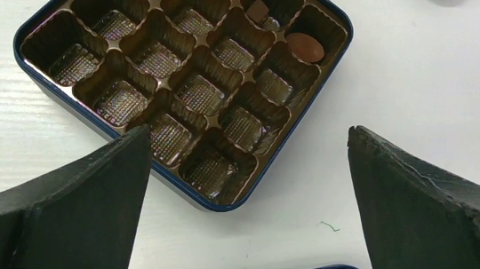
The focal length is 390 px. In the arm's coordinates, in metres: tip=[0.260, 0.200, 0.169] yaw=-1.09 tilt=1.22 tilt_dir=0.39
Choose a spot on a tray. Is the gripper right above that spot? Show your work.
Tray: pixel (182, 80)
Where the gripper would land: (198, 174)
Error right in the image ≈ -0.017 m
Error up in the image ≈ 0.070 m
Image right, in the arm's axes = (cos(yaw), sin(yaw)) = (cos(-1.09), sin(-1.09)) = (0.462, -0.887)
Image up, in the arm's axes = (-sin(yaw), cos(yaw)) = (0.887, 0.462)
Move = error right × image right + error up × image up = -0.017 × (0.462, -0.887) + 0.070 × (0.887, 0.462) = (0.054, 0.047) m
Target = tip + move = (0.260, 0.200) + (0.054, 0.047) = (0.314, 0.247) m
Length of the move = √(0.054² + 0.047²) = 0.072 m
Lined up (within 0.02 m)? 0.072 ≥ 0.02, so no
